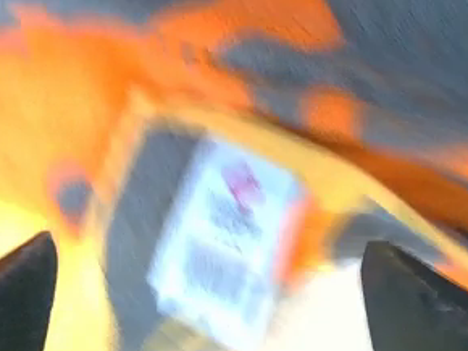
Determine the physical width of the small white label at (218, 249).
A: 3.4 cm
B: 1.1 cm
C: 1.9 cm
A: 3.4 cm
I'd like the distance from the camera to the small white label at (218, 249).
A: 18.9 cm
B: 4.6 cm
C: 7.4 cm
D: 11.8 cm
A: 18.9 cm
